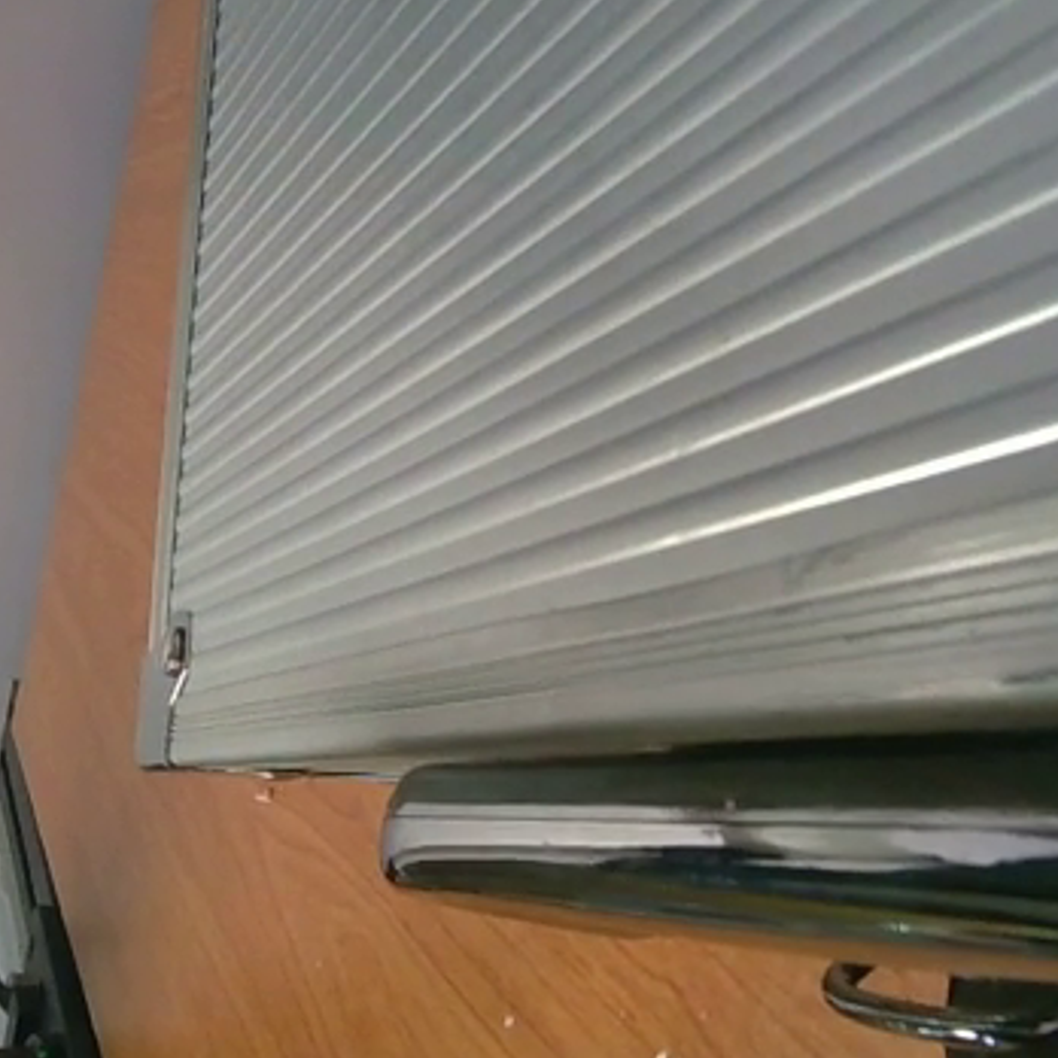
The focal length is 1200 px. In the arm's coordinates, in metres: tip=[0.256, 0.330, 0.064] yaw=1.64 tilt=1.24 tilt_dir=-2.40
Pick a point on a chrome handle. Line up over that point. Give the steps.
Chrome handle: at (974, 1029)
Spot straight below the gripper: (461, 928)
Gap right in the image ≈ 0.019 m
Gap up in the image ≈ -0.008 m
Image right, in the arm's axes = (cos(yaw), sin(yaw)) = (cos(1.64), sin(1.64)) = (-0.069, 0.998)
Image up, in the arm's axes = (-sin(yaw), cos(yaw)) = (-0.998, -0.069)
Move = gap right · image right + gap up · image up = 0.019 · (-0.069, 0.998) + (-0.008) · (-0.998, -0.069) = (0.007, 0.020) m
Target = tip + move = (0.256, 0.330) + (0.007, 0.020) = (0.263, 0.350) m
Distance to move = √(0.007² + 0.020²) = 0.021 m
Already lined up (within 0.02 m)? 0.021 ≥ 0.02, so no
